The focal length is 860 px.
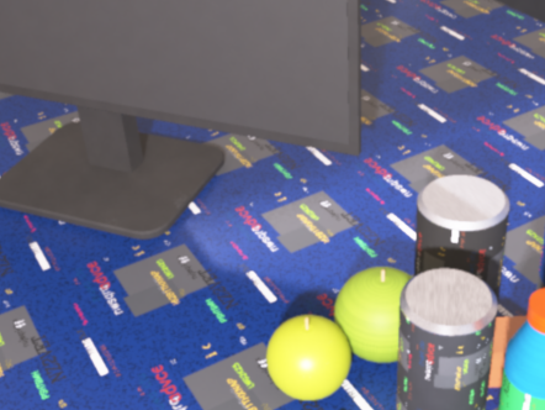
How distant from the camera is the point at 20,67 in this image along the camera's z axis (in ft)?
2.968

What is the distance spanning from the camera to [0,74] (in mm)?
923

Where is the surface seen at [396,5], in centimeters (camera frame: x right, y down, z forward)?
(18.6, -29.9, 128.7)

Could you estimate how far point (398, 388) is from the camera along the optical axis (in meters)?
0.633

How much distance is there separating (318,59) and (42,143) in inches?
15.79

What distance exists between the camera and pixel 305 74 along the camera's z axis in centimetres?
76.5

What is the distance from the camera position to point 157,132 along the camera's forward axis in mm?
1027

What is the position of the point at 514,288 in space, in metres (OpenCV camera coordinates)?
(0.217, 0.074, 0.768)

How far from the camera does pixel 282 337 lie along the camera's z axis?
65.8 cm

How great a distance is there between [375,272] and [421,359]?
11.7cm

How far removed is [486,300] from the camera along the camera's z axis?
22.88 inches

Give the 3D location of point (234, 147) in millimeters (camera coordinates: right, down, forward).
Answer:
(-43, -66, 989)

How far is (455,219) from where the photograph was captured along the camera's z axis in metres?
0.675

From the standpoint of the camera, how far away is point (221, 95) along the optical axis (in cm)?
81.7

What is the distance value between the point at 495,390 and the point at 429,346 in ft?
0.434
